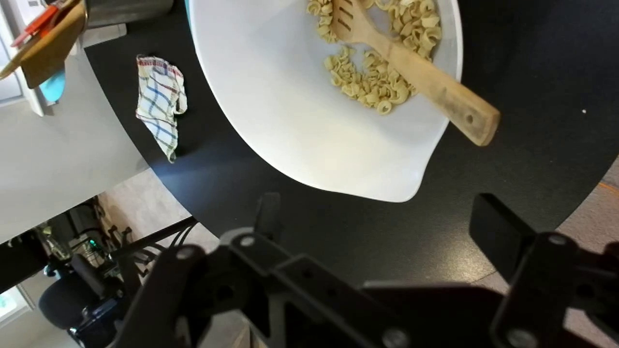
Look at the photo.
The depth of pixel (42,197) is 997 mm.
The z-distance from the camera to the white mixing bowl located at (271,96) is 447 mm.
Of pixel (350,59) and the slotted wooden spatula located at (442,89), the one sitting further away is pixel (350,59).
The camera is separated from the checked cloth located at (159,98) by 749 mm.
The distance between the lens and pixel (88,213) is 3900 mm.
